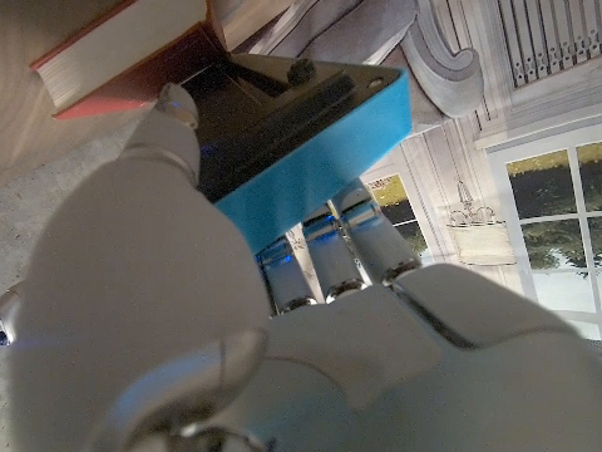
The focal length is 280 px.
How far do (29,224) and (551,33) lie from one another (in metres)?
1.17

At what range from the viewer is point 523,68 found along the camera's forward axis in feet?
1.71

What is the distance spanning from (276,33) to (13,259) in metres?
0.87

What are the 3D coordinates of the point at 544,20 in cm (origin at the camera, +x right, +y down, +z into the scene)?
(35.8, -28.1, 48.6)

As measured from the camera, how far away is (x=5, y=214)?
640mm

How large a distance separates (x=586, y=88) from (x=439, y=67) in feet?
0.68

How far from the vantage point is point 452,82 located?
57.4 centimetres

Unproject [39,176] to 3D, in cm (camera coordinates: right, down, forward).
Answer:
(-74.4, -13.0, 69.9)

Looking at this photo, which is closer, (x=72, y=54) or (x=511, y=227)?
(x=72, y=54)

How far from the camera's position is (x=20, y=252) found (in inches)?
25.97

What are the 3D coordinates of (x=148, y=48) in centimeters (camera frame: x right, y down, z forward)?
(-12.7, -13.5, 22.0)

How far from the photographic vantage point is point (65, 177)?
74.7cm

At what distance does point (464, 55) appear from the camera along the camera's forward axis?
547 millimetres

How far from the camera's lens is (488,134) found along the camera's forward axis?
59.1 centimetres

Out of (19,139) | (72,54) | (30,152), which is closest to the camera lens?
(72,54)

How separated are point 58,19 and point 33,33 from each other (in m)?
0.02

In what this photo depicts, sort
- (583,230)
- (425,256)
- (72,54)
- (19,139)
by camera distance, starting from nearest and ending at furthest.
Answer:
1. (72,54)
2. (19,139)
3. (583,230)
4. (425,256)

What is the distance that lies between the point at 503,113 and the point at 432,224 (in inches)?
10.40

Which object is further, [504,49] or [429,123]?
[429,123]

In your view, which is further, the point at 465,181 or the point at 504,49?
the point at 465,181

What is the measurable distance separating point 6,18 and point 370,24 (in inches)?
22.47

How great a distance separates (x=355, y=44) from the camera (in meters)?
0.60

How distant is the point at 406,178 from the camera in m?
0.71
